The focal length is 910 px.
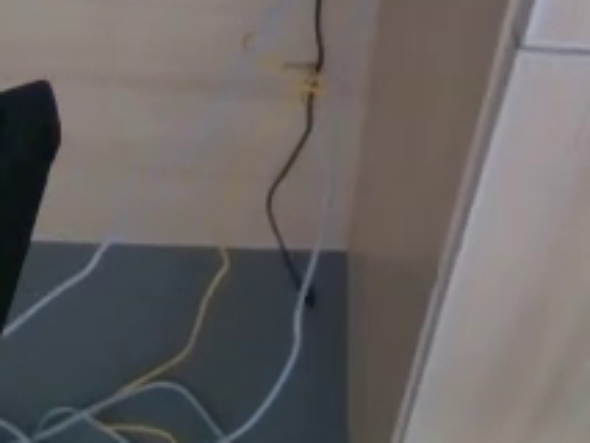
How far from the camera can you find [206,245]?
4.280 ft

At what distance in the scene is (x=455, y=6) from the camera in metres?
0.517

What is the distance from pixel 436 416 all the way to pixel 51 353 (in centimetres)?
68.2

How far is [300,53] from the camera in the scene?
1032 mm

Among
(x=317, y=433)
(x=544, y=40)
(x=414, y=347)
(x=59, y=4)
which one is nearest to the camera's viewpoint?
(x=544, y=40)

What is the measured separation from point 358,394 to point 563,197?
0.577 meters

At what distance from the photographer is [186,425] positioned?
1.163 metres

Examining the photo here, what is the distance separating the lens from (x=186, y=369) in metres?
1.204

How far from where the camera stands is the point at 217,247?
1.305 meters

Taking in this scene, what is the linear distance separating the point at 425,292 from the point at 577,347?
10.2 cm

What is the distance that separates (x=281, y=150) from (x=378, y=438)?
44.0cm

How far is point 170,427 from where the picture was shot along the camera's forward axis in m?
1.164

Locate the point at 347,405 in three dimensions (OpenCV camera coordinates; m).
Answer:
(0.068, 0.219, 1.139)

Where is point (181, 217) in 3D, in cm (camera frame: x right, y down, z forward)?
(-14.2, -0.3, 126.1)

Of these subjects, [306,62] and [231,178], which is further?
[231,178]

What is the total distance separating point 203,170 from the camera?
1189 mm

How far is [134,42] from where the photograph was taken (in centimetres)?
103.7

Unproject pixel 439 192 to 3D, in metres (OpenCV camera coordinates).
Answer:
(0.087, -0.016, 0.555)

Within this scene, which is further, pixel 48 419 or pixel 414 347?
pixel 48 419

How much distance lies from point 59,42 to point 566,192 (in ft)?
2.339

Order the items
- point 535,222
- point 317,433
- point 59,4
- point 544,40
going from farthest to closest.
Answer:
point 317,433 → point 59,4 → point 535,222 → point 544,40

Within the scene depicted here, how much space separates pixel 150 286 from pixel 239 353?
0.153 metres
